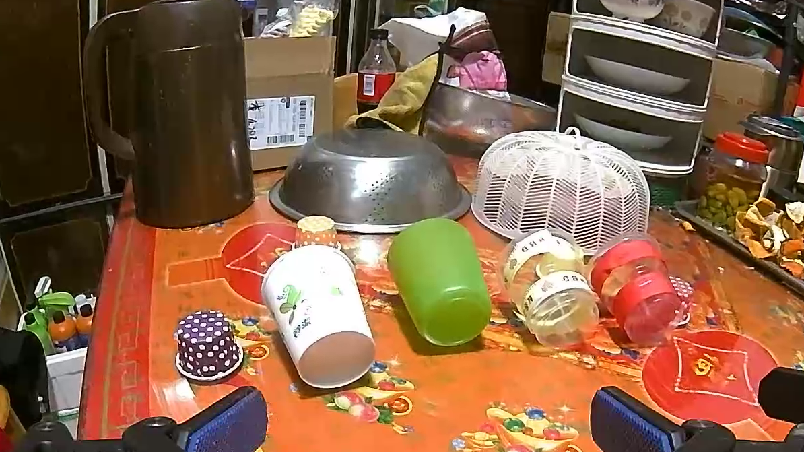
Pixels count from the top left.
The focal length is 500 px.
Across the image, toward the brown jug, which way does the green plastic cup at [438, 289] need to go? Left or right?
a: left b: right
a
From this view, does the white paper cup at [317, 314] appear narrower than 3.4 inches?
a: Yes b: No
a
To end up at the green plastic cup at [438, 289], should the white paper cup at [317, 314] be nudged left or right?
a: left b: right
b
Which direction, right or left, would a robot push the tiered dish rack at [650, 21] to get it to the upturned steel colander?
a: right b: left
b
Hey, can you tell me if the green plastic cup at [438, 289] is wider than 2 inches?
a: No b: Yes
b
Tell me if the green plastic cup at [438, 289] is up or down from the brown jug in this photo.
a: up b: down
b
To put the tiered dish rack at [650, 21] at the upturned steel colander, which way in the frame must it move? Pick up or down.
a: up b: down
b
